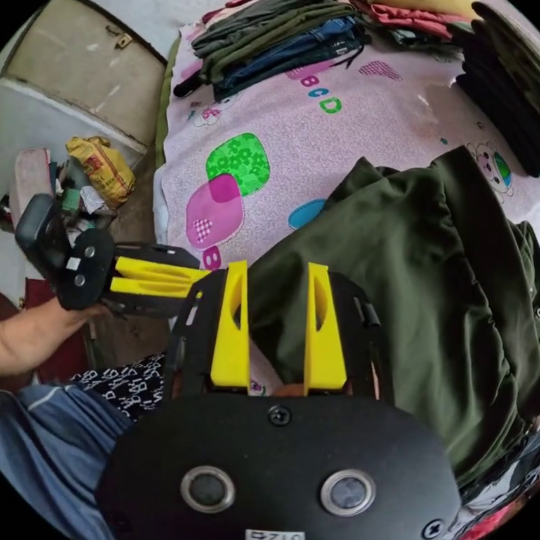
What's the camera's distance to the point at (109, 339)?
It's about 2.039 m away.

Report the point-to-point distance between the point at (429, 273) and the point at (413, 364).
My estimate is 0.104 m.

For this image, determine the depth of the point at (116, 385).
Roughly 0.277 m from the viewpoint.

